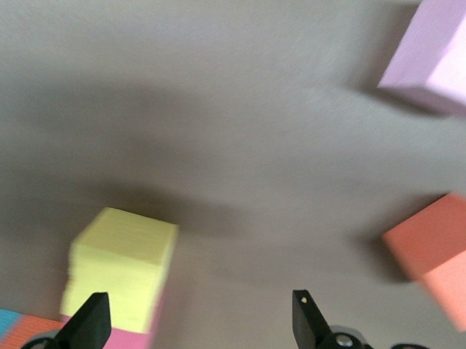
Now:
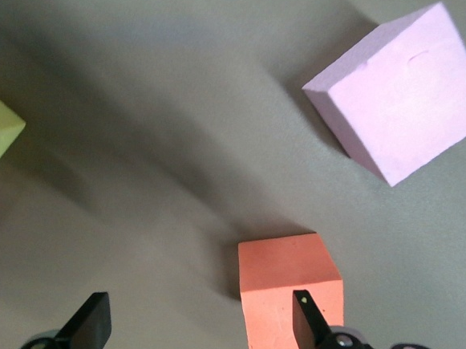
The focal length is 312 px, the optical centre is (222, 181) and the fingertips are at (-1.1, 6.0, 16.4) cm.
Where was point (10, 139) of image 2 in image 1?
[175, 242]
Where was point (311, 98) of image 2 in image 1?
[392, 90]
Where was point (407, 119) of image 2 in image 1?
out of view
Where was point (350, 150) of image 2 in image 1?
[449, 114]
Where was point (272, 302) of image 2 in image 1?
[457, 270]
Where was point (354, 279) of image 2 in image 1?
out of view
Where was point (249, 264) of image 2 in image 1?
[412, 246]
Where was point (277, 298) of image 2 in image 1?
[460, 264]
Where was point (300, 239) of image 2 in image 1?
[438, 205]
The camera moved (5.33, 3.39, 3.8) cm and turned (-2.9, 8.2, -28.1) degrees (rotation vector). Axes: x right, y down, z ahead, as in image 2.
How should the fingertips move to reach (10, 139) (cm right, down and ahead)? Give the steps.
In image 1: (175, 242)
Lens distortion: small
Without the rotation = (175, 242) rotated by (2.9, -8.2, 28.1) degrees = (110, 187)
Disparity in x = 110 − 10 = 100 px
Pixels from centre = 110 − 222 = -112 px
Depth = (focal length × move right − pixels from centre × move ahead) / disparity = (312 × 5.33 − (-112) × 3.8) / 100 = (1662.96 − (-425.6)) / 100 = 2088.56 / 100 = 20.9 cm
Right of the camera ≈ -14.4 cm
Down from the camera ≈ -2.9 cm
Offset = (right, down, depth) − fingertips = (-14.4, -2.9, 20.9) − (-1.1, 6.0, 16.4) = (-13.3, -8.9, 4.5) cm
Would closing now pinch that exact spot? no
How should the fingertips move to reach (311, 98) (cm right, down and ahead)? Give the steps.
In image 1: (392, 90)
Lens distortion: small
Without the rotation = (392, 90) rotated by (2.9, -8.2, 28.1) degrees = (365, 156)
Disparity in y = 156 − 98 = 58 px
Pixels from centre = 156 − 181 = -25 px
Depth = (focal length × move down − pixels from centre × move ahead) / disparity = (312 × 3.39 − (-25) × 3.8) / 58 = (1057.68 − (-95)) / 58 = 1152.68 / 58 = 19.9 cm
Right of the camera = (x − centre x) × depth / focal length = (311 − 222) × 19.9 / 312 = 5.7 cm
Down from the camera = (y − centre y) × depth / focal length = (98 − 181) × 19.9 / 312 = -5.3 cm
Offset = (right, down, depth) − fingertips = (5.7, -5.3, 19.9) − (-1.1, 6.0, 16.4) = (6.8, -11.3, 3.5) cm
Would closing now pinch that exact spot? no
